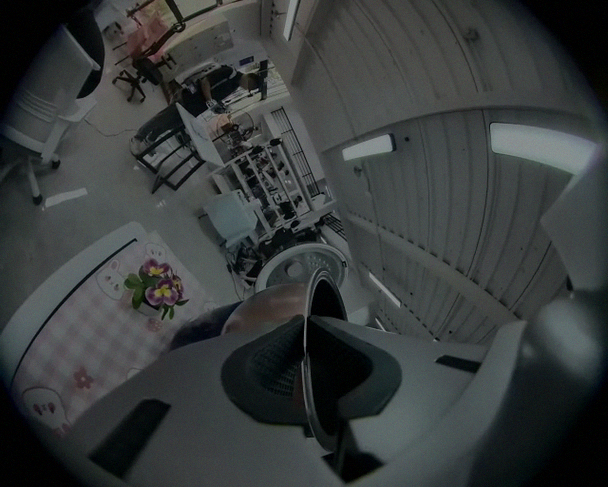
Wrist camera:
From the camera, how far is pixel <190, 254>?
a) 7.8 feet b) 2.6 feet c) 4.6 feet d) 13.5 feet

c) 4.6 feet

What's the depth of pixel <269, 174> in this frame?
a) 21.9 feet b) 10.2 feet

b) 10.2 feet

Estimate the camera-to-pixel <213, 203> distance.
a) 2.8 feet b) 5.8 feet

b) 5.8 feet

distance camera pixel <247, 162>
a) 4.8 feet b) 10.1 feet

b) 10.1 feet

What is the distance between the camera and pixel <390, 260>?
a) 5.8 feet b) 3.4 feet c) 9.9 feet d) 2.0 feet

c) 9.9 feet

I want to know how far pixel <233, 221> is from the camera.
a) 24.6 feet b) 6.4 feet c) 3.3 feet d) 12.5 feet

b) 6.4 feet

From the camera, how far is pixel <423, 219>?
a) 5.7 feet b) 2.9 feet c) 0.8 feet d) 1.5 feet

a) 5.7 feet

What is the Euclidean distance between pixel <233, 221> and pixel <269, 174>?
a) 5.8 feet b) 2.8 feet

a) 5.8 feet

